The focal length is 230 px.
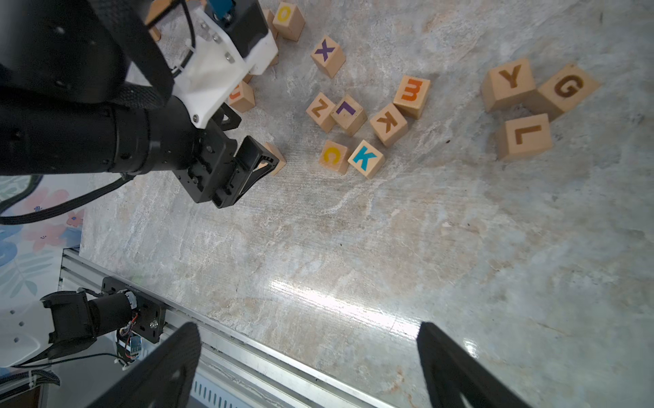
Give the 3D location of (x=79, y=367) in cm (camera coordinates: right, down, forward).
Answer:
(-54.4, 35.9, 53.4)

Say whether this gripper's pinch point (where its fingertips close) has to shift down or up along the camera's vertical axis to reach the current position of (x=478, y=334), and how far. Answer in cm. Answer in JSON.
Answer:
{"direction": "down", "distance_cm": 7.7}

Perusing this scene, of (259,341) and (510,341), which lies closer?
(510,341)

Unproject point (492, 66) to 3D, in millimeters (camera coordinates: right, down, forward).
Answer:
(192, -137, 244)

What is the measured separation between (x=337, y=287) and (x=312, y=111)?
0.215 meters

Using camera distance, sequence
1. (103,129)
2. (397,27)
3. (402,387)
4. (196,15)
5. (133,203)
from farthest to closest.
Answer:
(133,203) > (397,27) > (402,387) > (196,15) > (103,129)

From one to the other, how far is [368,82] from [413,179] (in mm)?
131

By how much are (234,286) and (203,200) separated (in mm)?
204

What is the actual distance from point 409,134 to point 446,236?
11.8 centimetres

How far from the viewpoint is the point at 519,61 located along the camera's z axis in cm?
21.0

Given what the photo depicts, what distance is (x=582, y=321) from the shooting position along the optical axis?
20.7 cm

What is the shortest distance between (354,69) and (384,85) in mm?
48

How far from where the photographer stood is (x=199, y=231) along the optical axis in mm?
403

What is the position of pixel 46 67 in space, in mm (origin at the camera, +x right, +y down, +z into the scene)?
(-114, -55, 98)

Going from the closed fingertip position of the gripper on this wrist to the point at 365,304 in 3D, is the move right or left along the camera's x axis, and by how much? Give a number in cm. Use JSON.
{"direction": "right", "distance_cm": 6.5}

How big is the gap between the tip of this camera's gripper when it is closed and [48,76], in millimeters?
156

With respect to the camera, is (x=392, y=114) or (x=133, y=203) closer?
(x=392, y=114)

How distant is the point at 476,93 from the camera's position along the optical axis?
0.248 meters

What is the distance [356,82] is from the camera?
0.994ft

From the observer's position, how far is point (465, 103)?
0.828ft

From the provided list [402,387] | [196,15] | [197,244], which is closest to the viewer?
[196,15]

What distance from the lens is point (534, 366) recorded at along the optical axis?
0.219m

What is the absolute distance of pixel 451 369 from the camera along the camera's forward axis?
0.073 m

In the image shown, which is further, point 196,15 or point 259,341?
point 259,341

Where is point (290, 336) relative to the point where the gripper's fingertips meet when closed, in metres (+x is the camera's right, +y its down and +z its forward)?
(-0.032, 0.125, 0.228)

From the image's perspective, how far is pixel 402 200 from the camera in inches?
10.75

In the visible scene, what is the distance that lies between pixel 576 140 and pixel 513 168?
0.169ft
